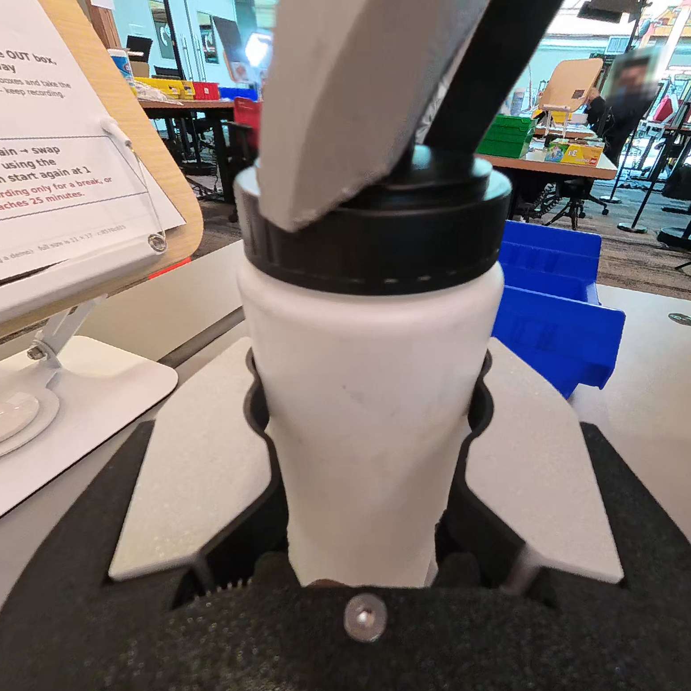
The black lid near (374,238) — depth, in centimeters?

approximately 6.6 cm

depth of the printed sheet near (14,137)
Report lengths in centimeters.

approximately 22.5 cm

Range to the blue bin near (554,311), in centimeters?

approximately 27.4 cm

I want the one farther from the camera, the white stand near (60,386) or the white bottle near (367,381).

the white stand

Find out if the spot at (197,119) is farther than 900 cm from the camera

nope

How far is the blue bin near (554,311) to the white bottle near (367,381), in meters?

approximately 0.254 m

